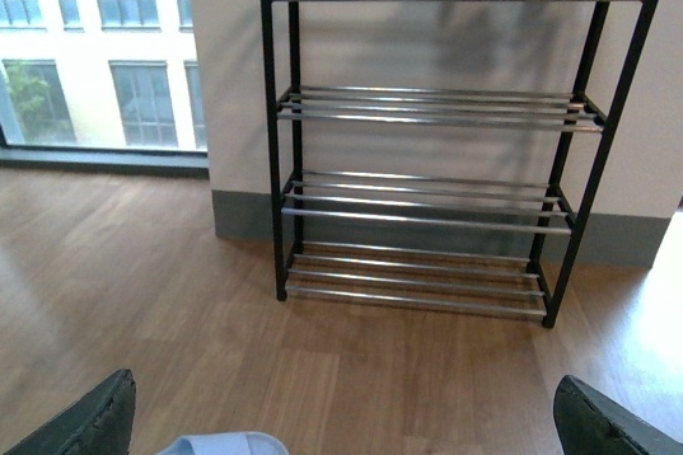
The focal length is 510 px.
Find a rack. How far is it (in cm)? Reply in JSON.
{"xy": [491, 284], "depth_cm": 101.9}
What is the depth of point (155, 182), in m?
1.490
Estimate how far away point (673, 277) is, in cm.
101.5
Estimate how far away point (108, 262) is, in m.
1.108
